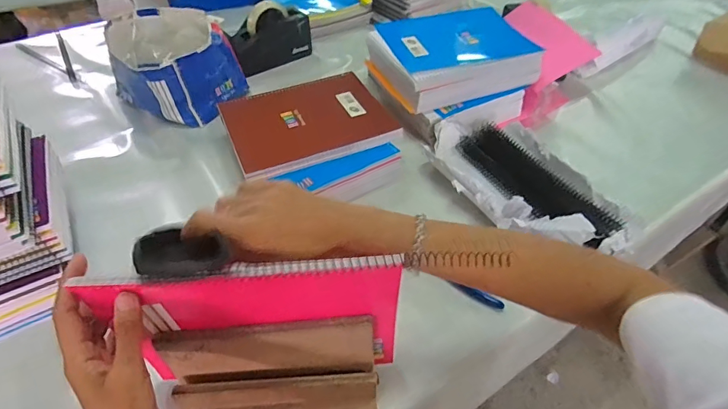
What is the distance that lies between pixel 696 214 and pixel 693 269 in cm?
25.9

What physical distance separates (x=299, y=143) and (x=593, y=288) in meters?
0.451

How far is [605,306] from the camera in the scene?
0.326 m

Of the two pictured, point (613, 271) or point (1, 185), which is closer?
point (613, 271)

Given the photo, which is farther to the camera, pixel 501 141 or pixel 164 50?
pixel 164 50

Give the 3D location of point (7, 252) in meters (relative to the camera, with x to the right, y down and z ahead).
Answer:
(-0.379, 0.051, 0.451)

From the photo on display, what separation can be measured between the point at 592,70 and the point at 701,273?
912 mm

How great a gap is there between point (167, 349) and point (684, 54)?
3.708 ft

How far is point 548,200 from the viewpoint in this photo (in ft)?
2.102

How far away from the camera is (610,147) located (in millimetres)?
716

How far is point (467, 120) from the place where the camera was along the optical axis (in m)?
0.734

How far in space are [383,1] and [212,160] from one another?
611 mm

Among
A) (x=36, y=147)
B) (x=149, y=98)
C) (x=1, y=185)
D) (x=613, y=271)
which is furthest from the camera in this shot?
(x=149, y=98)

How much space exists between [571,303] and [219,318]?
295 mm

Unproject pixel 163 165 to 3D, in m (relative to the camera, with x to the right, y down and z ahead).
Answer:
(-0.329, -0.065, 0.696)

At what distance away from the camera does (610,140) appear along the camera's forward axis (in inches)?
28.43

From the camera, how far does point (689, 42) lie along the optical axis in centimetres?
92.8

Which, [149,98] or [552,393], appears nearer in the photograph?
[149,98]

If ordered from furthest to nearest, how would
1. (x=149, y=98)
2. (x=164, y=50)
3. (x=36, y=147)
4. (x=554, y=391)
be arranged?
(x=554, y=391)
(x=164, y=50)
(x=149, y=98)
(x=36, y=147)

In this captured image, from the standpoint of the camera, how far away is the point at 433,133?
708 millimetres

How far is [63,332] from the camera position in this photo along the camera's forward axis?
0.310 metres

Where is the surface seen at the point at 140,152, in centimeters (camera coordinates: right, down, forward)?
(-37.9, -8.9, 72.1)

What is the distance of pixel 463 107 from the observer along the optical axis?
731 mm
